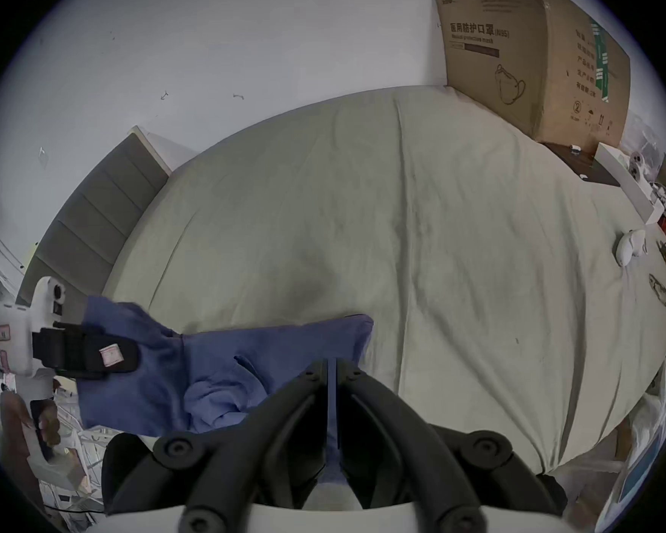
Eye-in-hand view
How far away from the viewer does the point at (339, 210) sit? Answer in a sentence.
It's 316 mm away.
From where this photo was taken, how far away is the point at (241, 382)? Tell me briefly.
Looks like 190 mm.
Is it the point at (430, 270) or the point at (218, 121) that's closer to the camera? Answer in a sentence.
The point at (430, 270) is the nearer one.
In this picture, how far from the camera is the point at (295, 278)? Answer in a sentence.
The camera is 271 mm from the point at (295, 278).
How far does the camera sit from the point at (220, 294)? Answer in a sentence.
It's about 292 mm away.
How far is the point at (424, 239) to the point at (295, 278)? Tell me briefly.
Roughly 171 mm in a straight line.
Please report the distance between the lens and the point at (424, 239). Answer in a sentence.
It's about 251 mm away.
